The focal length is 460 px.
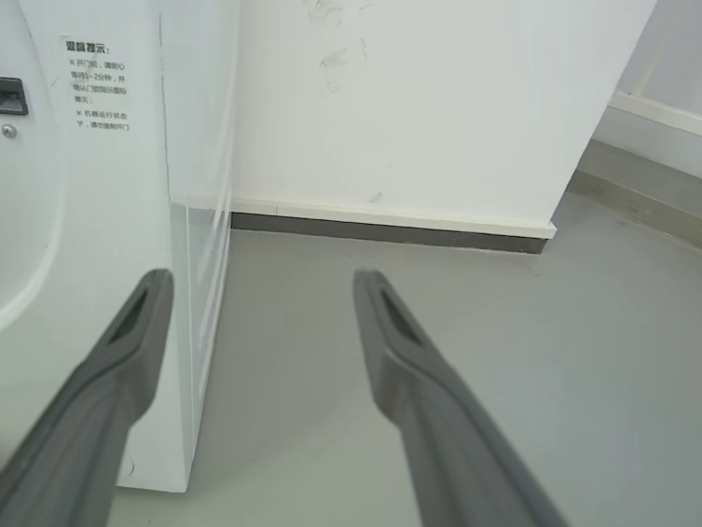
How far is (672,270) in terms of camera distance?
3.716 feet

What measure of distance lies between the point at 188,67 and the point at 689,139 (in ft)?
5.02

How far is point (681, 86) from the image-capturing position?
1344 mm

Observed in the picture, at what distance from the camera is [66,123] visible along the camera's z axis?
0.23 m

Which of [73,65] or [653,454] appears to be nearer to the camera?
[73,65]

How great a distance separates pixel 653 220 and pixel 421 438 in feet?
4.61

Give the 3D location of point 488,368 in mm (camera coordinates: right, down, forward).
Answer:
(215, 169, 800)

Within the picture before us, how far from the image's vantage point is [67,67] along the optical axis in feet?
0.70

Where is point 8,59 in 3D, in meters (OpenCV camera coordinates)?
(-0.190, -0.116, 0.222)

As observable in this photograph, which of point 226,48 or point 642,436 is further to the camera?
point 642,436

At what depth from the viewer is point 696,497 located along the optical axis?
27.11 inches

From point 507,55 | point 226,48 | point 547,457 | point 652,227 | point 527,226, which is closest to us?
point 226,48

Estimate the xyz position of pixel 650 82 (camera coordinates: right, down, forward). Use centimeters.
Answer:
(78.6, -48.3, 136.5)

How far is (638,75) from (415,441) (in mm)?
1566

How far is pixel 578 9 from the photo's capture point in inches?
31.20

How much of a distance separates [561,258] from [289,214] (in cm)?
59.7

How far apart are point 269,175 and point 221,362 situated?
1.325ft

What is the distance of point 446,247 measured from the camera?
3.472 ft

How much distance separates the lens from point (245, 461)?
58.6 centimetres

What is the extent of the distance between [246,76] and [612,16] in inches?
23.69

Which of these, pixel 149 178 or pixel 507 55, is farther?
pixel 507 55

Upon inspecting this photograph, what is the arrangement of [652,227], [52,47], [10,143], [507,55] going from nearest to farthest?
1. [52,47]
2. [10,143]
3. [507,55]
4. [652,227]

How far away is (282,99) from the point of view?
0.83 m
